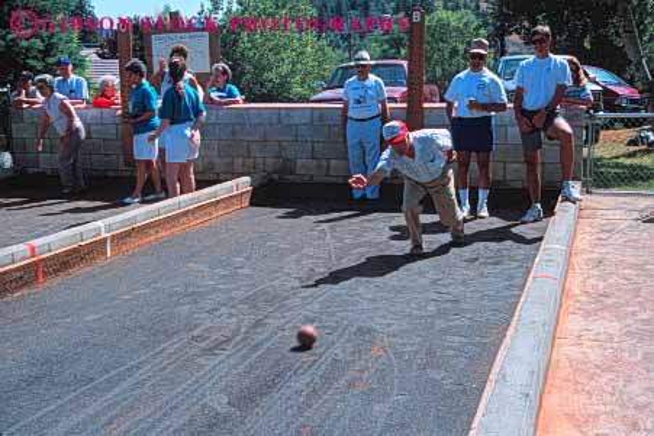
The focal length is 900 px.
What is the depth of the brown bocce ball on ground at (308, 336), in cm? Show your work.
Opposite edges: (307, 324), (307, 348)
Actual size: about 14.4 cm
Apparent size = 348 - 324 = 24 px
Depth = focal length * actual size / apparent size = 900 * 14.4 / 24 = 540.0 cm
